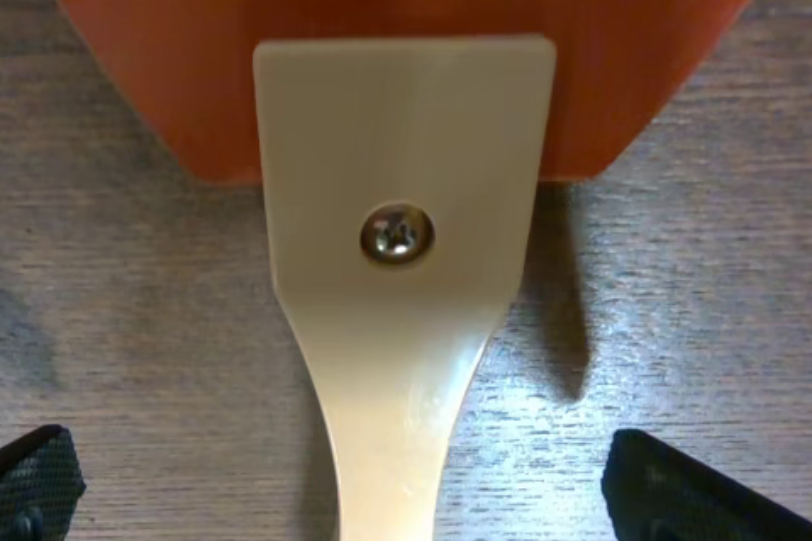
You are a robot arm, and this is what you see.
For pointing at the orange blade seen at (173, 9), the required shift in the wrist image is up.
